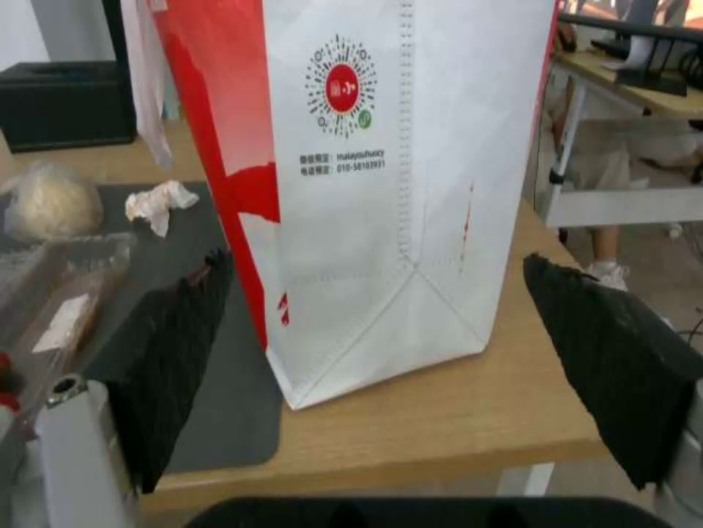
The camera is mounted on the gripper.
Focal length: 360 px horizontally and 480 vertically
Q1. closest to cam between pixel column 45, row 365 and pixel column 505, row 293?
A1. pixel column 45, row 365

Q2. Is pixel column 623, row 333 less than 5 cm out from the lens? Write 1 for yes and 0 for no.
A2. 0

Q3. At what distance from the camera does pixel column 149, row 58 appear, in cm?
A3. 24.8 cm

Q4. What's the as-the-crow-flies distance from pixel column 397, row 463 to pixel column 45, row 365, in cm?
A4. 33.8 cm

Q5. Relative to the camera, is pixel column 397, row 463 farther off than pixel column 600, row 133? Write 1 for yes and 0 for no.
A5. 0

